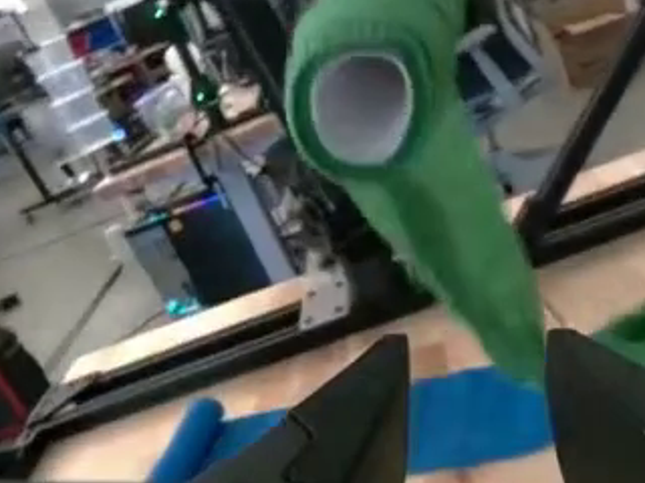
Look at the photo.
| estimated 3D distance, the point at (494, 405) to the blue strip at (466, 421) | 2.4 cm |
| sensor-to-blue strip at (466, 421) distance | 45.5 cm |
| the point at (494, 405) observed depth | 45.7 cm |
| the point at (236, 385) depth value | 64.0 cm |
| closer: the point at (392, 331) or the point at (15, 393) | the point at (392, 331) |
